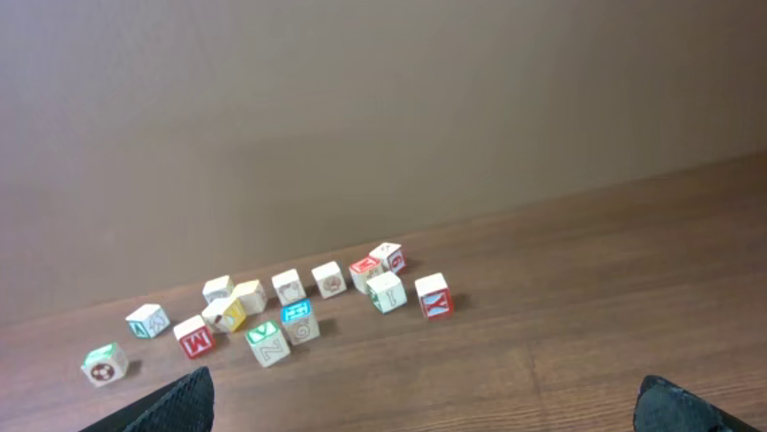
How far away along the pointing direction is the pale wooden red-bordered cube at [433, 290] from the gripper fingertips in centimeters? Leave out the unit. 29.8
How far sideways must you move the gripper to be aligned with the pale wooden red-bordered cube at [433, 290] in centimeters? right 0.7
